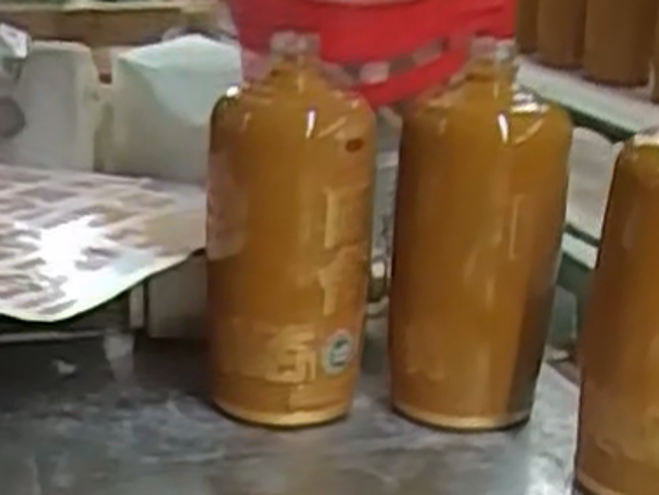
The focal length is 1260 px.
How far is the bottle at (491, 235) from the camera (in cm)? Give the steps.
Endpoints: (498, 39), (456, 430)
Physical span ≈ 20.6 cm
Span in the image = sqrt((498 - 456)^2 + (430 - 39)^2) = 393 px
Distance = focal length * physical span / span in the image = 1260 * 20.6 / 393 = 66.0 cm
